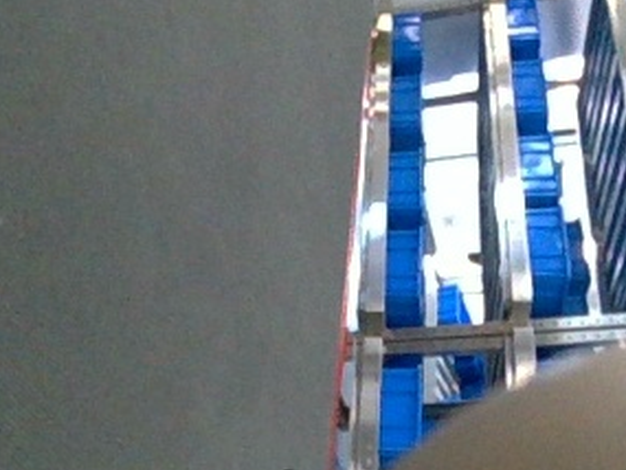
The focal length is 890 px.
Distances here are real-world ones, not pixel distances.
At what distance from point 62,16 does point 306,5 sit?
1.508 ft

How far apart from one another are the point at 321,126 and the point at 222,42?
25.0 cm

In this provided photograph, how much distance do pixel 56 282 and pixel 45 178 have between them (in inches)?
1.61

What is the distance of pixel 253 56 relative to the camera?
0.649 m

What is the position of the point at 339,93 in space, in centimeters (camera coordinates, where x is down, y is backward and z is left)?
(-14.3, -90.9, -2.7)

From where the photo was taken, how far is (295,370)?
0.670 m

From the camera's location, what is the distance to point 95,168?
15.39 inches

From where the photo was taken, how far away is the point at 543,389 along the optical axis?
7.7 cm

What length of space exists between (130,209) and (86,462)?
0.126 meters

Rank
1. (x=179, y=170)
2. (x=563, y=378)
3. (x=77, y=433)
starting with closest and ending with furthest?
(x=563, y=378) → (x=77, y=433) → (x=179, y=170)

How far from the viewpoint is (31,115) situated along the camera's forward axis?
1.124ft

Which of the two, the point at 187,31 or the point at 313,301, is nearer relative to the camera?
the point at 187,31

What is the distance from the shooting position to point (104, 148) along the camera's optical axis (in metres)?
0.401

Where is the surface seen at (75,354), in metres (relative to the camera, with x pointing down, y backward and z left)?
(0.049, -0.354, 0.096)

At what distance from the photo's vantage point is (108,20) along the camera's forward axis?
0.421 meters

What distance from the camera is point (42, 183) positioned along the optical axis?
1.129ft

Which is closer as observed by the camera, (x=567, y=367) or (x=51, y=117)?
(x=567, y=367)
